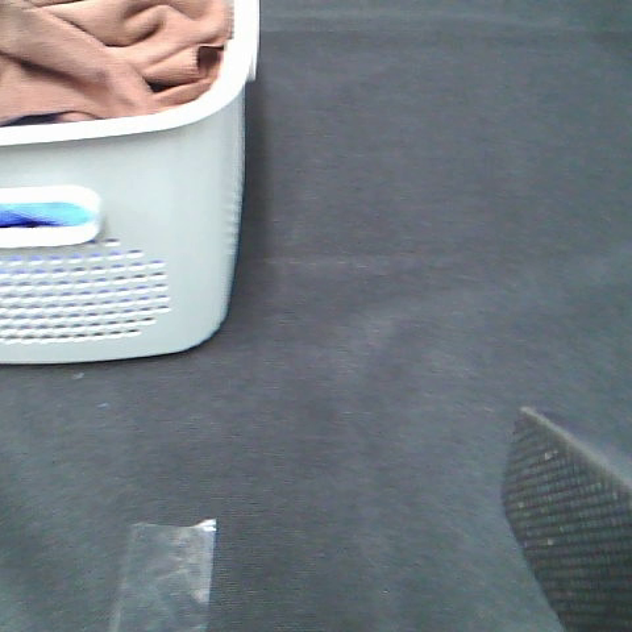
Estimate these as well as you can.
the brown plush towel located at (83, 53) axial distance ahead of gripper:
0.375 meters.
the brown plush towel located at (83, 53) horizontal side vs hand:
Left.
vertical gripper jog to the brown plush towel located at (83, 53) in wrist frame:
Up by 0.063 meters.
